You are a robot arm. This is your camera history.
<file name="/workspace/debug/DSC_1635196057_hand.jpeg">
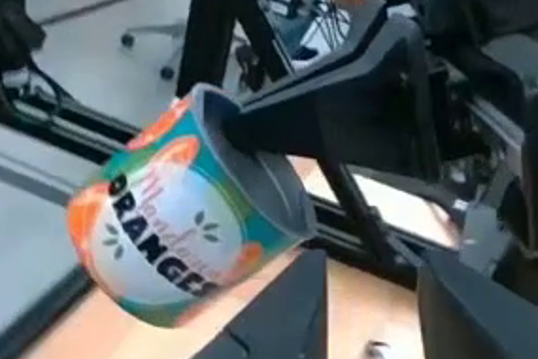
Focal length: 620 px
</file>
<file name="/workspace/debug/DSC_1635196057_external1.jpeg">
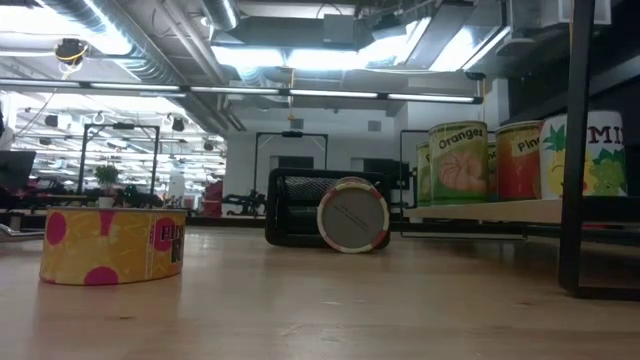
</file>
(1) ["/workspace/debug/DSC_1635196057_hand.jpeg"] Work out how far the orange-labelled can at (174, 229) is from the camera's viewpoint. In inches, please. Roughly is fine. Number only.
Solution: 7
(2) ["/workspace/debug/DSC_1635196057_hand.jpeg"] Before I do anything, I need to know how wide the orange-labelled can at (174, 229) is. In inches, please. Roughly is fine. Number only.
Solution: 3
